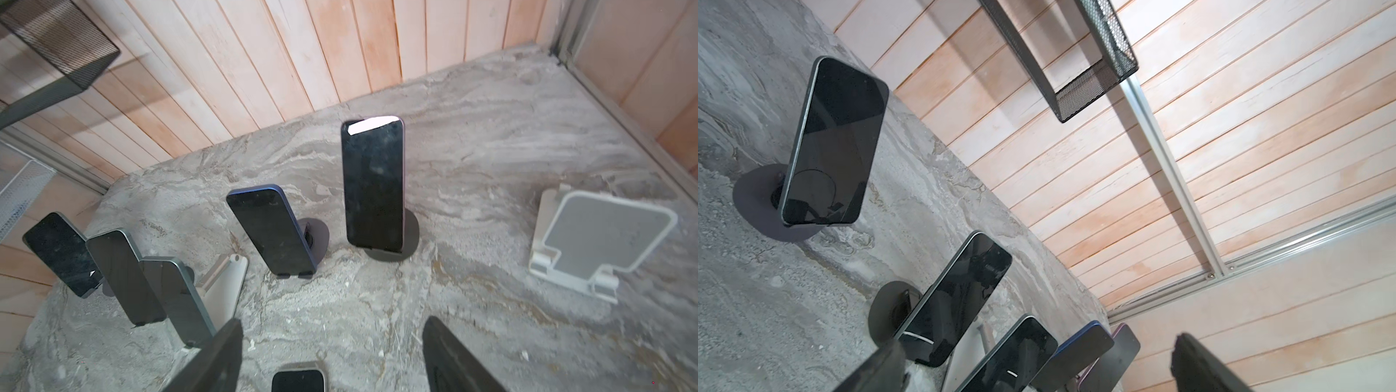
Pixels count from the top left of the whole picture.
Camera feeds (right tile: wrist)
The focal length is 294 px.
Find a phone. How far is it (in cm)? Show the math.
Location: (835, 143)
Edge pixels: (814, 224), (855, 69)
Size in the image = √((855 − 814)² + (224 − 69)²) = 160 px
Real size ≈ 14.4 cm
Depth = focal length × real size / size in the image = 294 × 14.4 / 160 = 26.5 cm
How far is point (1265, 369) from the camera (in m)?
0.718
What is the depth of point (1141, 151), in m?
0.676
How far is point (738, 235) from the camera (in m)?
0.266
